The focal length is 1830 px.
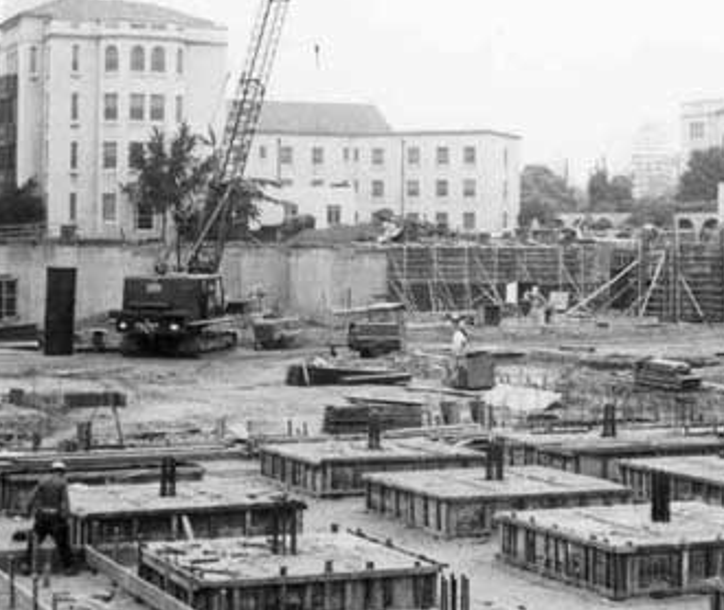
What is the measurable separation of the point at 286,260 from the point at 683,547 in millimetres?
54632

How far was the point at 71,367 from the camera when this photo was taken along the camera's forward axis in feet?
176

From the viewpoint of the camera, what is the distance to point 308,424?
1526 inches

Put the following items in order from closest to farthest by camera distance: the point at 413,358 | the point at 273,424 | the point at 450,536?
the point at 450,536, the point at 273,424, the point at 413,358

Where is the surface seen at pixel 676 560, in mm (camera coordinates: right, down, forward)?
(3586, 2913, 20667)

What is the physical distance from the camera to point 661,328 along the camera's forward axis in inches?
2767

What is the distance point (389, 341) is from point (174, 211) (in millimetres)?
23664

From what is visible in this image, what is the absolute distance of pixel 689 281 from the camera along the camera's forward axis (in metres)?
77.9

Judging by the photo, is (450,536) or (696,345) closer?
(450,536)

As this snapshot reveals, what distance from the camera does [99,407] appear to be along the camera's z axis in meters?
41.7

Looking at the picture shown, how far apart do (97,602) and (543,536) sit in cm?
542

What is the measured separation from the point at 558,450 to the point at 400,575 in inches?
458

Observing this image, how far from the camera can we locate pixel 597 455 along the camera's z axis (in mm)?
30090

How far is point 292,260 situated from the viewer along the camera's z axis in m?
74.4

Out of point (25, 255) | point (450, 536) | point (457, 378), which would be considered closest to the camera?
point (450, 536)

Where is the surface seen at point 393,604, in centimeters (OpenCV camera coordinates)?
(33, 314, 1916)

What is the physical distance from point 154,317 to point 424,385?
13.0 meters

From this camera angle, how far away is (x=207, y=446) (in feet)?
110

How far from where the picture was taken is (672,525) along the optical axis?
71.6 feet

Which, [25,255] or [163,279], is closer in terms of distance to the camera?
[163,279]

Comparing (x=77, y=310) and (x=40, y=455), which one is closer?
(x=40, y=455)

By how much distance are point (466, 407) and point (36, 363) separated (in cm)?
1818

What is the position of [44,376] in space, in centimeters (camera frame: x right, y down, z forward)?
(-865, 195, 5041)
